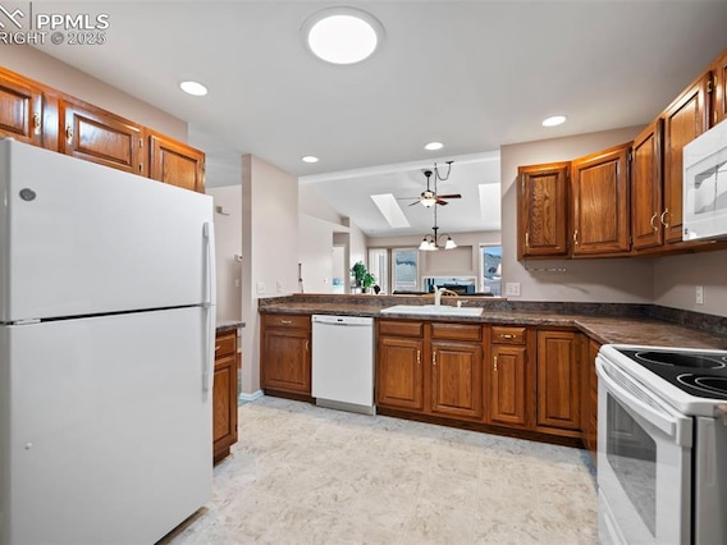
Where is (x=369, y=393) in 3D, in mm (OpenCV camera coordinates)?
(49, 1065, 3087)

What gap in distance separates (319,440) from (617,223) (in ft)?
8.73

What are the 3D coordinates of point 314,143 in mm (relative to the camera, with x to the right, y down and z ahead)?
(-444, -1153, 3142)

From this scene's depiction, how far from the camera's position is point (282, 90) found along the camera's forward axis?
221cm

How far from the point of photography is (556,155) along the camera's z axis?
3055mm

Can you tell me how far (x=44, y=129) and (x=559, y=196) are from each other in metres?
3.33

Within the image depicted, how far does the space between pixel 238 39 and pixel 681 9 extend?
203cm

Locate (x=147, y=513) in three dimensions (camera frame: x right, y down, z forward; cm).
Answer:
(-91, 101, 146)

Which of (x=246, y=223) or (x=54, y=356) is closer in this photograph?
(x=54, y=356)

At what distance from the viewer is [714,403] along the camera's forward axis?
3.03 feet

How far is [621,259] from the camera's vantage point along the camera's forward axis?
9.51 feet

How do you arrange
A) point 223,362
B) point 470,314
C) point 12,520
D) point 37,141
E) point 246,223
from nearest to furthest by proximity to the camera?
point 12,520
point 37,141
point 223,362
point 470,314
point 246,223

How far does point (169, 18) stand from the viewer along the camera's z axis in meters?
1.59

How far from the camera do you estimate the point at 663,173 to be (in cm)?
194

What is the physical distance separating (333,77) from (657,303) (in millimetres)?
2925

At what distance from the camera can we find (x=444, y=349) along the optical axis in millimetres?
2867

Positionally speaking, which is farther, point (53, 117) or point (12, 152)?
point (53, 117)

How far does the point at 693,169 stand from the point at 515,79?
1081 mm

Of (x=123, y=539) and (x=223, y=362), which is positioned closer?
(x=123, y=539)

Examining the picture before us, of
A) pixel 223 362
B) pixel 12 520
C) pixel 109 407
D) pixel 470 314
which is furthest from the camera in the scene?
pixel 470 314

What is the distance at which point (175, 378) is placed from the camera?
1592 mm

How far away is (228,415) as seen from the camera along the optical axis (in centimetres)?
232

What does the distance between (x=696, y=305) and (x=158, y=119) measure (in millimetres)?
3780
